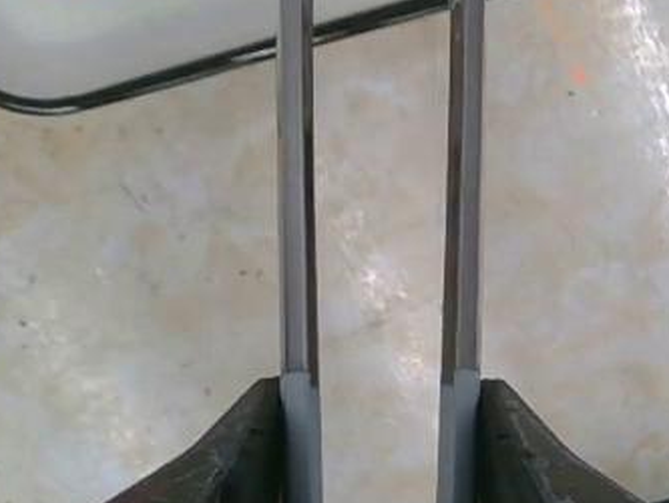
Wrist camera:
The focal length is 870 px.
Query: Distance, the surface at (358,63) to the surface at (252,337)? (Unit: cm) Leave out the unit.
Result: 11
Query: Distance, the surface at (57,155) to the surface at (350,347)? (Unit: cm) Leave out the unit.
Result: 12
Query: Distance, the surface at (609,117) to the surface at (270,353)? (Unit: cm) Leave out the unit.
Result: 15
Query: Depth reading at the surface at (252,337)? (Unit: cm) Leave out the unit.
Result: 32
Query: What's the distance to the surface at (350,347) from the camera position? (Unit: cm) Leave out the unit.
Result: 32
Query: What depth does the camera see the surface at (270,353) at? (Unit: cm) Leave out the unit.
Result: 32
